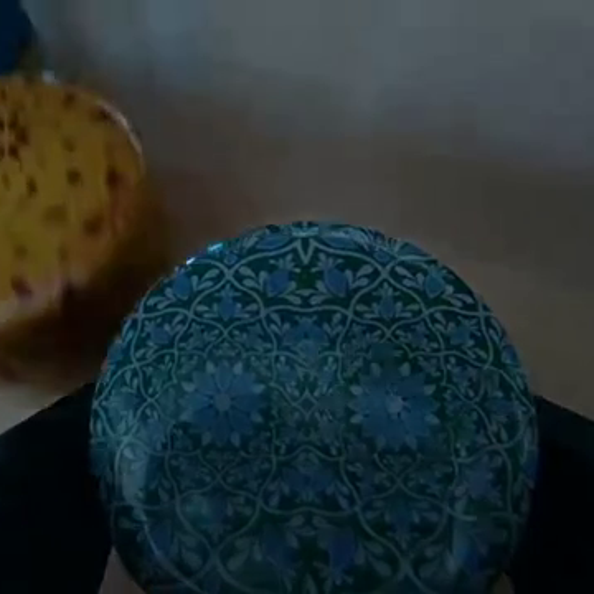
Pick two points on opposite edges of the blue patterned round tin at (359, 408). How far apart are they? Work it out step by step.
Actual size ≈ 5.9 cm
Opposite edges: (93, 408), (533, 408)
Apparent size = 533 − 93 = 440 px
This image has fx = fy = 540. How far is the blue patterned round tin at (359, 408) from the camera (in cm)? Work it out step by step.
Depth = focal length × actual size / apparent size = 540 × 5.9 / 440 = 7.2 cm
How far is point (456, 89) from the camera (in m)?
0.152
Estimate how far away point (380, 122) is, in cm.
14.9
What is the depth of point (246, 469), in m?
0.070
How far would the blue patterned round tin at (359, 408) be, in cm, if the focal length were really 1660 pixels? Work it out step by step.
Depth = focal length × actual size / apparent size = 1660 × 5.9 / 440 = 22.3 cm
